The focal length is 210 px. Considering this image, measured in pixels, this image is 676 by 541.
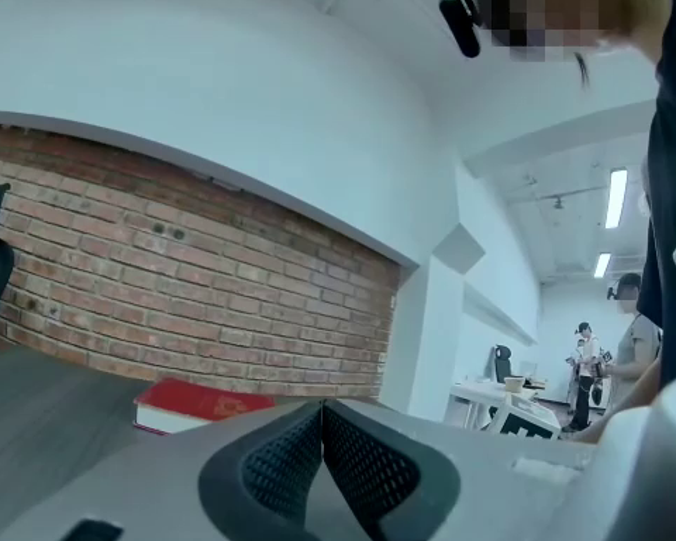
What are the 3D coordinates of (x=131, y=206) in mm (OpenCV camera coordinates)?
(-692, -238, 538)

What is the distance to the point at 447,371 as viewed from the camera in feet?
3.65

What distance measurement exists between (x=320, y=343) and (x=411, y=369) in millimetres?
490

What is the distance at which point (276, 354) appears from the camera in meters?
0.77

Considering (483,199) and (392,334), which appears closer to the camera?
(392,334)

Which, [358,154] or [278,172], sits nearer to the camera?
[278,172]

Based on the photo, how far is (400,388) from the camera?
98.3 cm

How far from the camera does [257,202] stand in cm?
80.6

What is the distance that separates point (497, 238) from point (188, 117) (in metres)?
2.65

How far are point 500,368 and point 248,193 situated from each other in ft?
9.27

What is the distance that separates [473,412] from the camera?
5.427 ft

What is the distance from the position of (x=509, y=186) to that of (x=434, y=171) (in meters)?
2.05

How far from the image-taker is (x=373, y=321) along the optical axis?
3.573ft

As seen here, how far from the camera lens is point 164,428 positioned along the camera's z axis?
25.4 cm

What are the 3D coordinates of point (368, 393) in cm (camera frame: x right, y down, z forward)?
(16.8, 64.7, 101.8)

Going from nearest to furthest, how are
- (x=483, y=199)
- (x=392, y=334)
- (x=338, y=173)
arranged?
(x=338, y=173) < (x=392, y=334) < (x=483, y=199)

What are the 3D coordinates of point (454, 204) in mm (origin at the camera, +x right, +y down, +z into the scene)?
(617, -355, 1062)

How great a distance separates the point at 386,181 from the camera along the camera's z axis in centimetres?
105.1

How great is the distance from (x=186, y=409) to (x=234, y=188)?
2.444 feet

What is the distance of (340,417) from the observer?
0.08 metres

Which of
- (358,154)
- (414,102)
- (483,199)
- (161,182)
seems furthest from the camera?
(483,199)

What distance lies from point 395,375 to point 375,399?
179 mm
